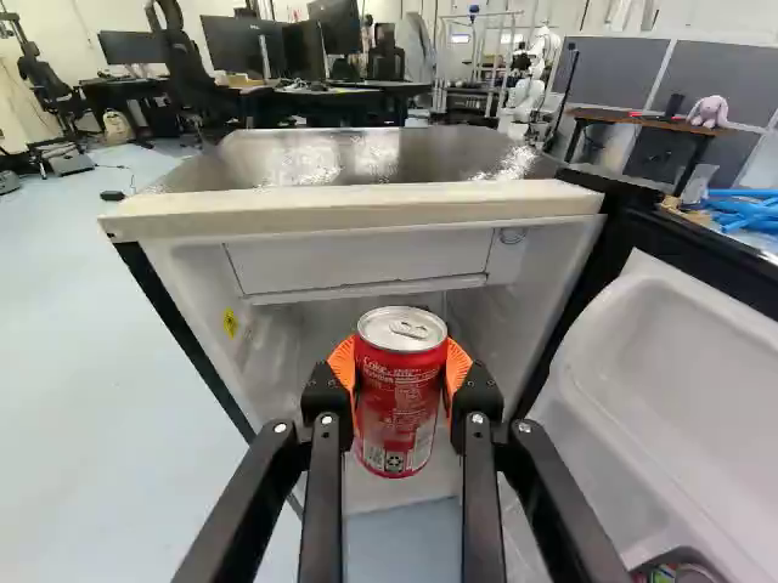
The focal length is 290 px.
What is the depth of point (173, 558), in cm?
65.8
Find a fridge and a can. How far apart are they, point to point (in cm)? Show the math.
Fridge: pixel (616, 321), depth ≈ 26.4 cm
Can: pixel (401, 345), depth ≈ 16.6 cm
Gap in the image plane ≈ 19.8 cm
Depth gap = 26.4 - 16.6 = 9.8 cm
Distance = √(gap in the image plane² + depth gap²) = √(19.8² + 9.8²) = 22.1 cm
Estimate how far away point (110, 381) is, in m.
1.029
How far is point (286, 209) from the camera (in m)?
0.238
